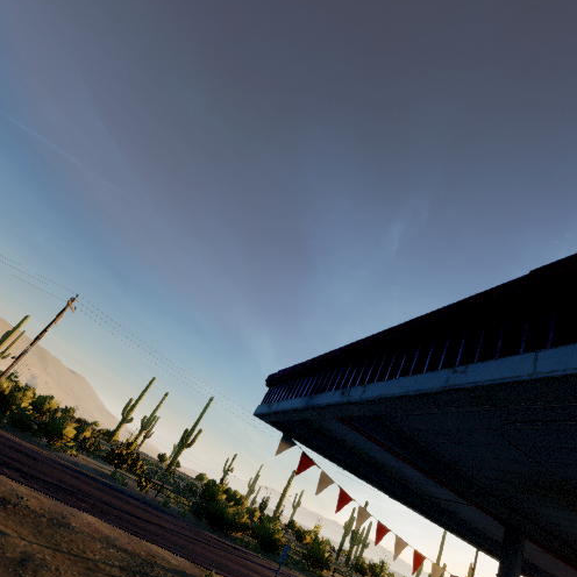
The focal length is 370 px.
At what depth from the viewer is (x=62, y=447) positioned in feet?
71.5

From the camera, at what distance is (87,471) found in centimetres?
2067

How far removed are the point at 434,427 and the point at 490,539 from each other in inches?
229

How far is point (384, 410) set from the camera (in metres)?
3.46

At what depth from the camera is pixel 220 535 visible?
849 inches

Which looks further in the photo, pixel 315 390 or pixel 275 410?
pixel 275 410

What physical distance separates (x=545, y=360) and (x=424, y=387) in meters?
0.99

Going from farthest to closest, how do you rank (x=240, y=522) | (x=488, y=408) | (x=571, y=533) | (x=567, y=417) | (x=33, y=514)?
(x=240, y=522) > (x=33, y=514) > (x=571, y=533) > (x=488, y=408) > (x=567, y=417)

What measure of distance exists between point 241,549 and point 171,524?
5.21 metres

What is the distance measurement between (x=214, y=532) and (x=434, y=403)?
24217 millimetres

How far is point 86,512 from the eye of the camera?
12.0 m

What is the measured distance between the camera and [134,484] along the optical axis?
76.7 feet

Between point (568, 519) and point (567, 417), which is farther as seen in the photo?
point (568, 519)

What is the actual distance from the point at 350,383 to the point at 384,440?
1.26m

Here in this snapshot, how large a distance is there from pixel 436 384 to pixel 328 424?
3.69 m

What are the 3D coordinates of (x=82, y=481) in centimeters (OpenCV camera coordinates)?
(-901, 864, 1682)

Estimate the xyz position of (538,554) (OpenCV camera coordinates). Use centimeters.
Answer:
(487, 522, 664)

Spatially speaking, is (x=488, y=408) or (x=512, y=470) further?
(x=512, y=470)

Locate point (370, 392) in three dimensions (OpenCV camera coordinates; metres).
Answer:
(0.81, 1.04, 3.51)

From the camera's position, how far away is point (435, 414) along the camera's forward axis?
374 cm

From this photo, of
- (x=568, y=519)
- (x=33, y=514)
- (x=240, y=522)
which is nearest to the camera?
(x=568, y=519)

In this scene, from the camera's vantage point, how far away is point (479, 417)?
331 centimetres

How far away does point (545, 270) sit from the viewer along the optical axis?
2.30 metres
